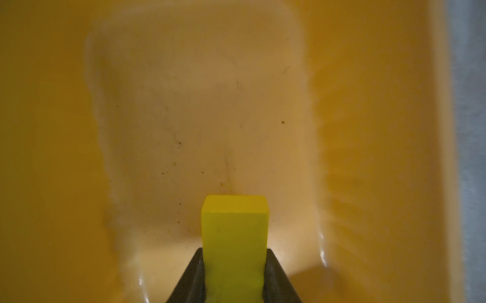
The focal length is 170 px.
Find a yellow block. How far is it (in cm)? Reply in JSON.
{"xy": [233, 216], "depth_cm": 7.4}
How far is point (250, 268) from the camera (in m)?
0.077
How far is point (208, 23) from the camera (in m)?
0.096
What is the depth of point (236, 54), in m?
0.099
